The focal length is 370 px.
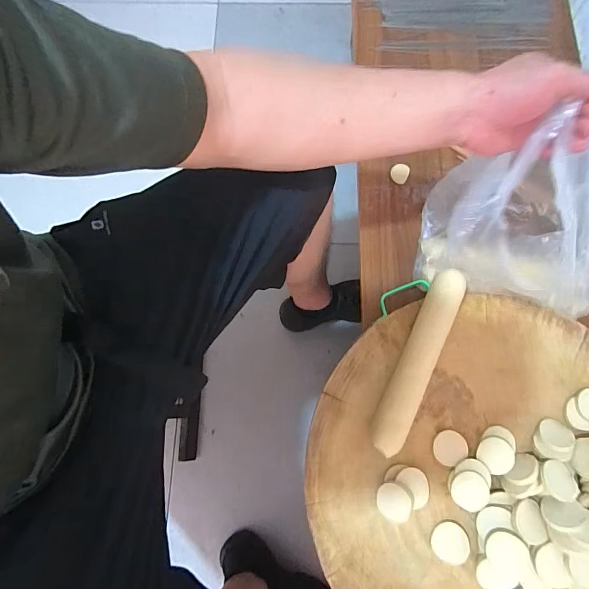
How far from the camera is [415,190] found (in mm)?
636

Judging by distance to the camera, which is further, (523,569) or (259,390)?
(259,390)

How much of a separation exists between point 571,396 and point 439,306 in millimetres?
209

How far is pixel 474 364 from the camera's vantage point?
1.586 ft

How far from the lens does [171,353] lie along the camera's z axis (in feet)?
1.356

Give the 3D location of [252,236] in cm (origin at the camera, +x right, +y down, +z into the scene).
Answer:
(-4.4, -6.3, 41.1)

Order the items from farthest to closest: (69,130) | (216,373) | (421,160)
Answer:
1. (216,373)
2. (421,160)
3. (69,130)

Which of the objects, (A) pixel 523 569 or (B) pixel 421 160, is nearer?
(A) pixel 523 569

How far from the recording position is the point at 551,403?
462mm

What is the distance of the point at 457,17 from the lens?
69.9 centimetres

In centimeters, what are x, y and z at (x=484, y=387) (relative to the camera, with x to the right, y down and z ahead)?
(25.0, 12.1, 47.5)

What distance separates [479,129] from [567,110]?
7.6 centimetres

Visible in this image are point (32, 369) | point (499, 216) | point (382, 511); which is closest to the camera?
point (32, 369)

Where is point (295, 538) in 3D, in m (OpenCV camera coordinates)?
(0.004, 0.481, 0.736)

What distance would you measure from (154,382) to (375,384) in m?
0.267

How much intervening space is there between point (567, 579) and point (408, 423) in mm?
227

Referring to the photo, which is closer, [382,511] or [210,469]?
[382,511]

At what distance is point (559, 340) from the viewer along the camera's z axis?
481 millimetres

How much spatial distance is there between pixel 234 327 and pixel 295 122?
2.100 feet

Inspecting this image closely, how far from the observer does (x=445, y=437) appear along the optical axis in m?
0.458

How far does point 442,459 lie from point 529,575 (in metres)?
0.143

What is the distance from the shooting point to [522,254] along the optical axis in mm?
430

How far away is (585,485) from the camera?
41.7cm
